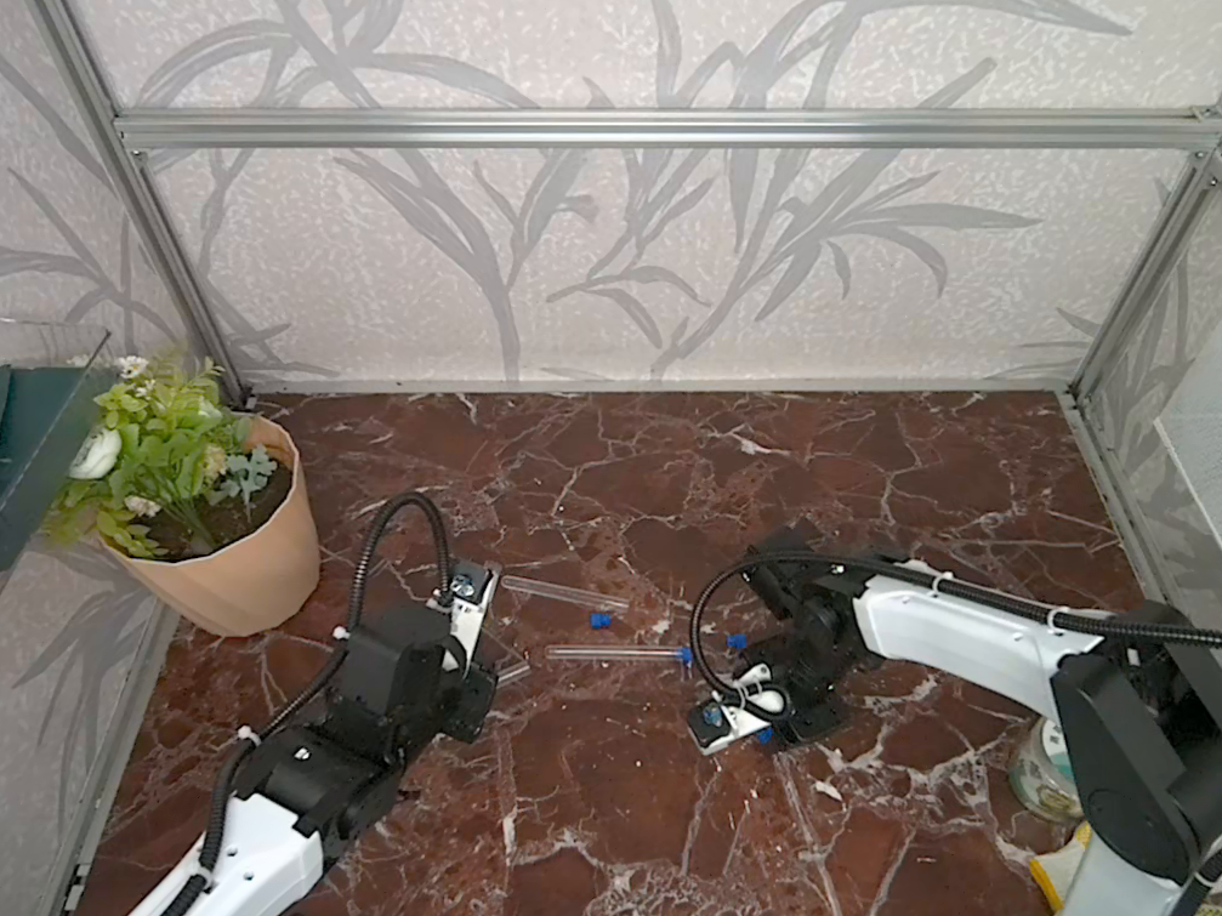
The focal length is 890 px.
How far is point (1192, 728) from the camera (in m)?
0.511
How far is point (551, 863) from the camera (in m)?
0.840
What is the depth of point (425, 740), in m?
0.662
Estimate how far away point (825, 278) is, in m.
1.147
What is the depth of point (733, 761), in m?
0.899
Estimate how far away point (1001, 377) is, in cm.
127.6
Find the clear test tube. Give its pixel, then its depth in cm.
(578, 653), 97.2 cm
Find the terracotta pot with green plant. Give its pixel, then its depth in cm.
(208, 510), 95.3 cm
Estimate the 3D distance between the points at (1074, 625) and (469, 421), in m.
0.830
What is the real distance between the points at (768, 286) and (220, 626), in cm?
76.7
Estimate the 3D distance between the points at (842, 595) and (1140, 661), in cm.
19.6
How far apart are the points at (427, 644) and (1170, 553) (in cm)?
94.9
